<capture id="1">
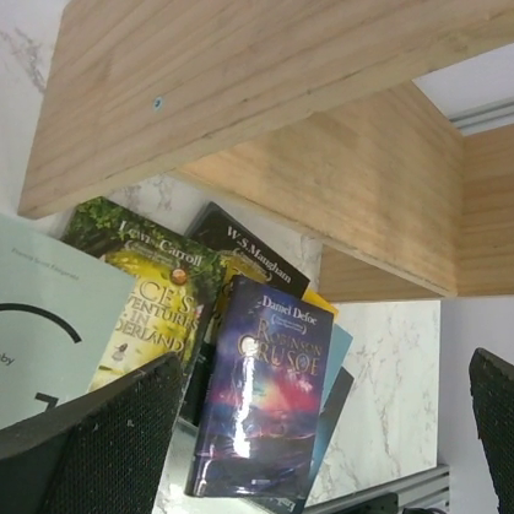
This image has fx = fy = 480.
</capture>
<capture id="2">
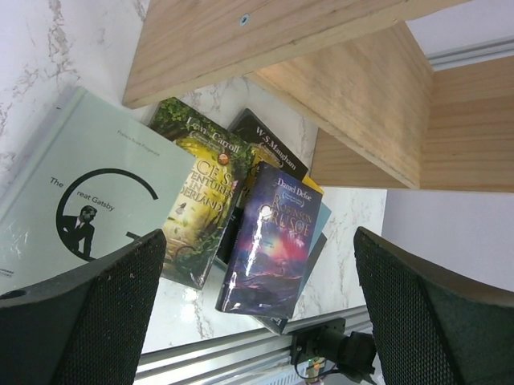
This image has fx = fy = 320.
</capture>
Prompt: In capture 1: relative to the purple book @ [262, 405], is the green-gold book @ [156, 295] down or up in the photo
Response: Up

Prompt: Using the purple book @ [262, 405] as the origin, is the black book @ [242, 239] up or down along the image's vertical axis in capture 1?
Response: Up

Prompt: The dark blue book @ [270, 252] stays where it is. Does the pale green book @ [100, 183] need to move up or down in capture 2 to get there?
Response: Down

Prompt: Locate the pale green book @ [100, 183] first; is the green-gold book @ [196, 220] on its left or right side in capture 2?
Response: Right

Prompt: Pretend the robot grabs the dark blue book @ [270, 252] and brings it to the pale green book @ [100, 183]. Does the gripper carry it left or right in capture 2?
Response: Left

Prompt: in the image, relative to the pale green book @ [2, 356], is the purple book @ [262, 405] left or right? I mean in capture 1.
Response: Right

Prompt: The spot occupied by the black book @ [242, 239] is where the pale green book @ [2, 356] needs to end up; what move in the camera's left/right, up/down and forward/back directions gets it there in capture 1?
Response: 5.8 in to the right, 4.3 in up and 7.5 in forward

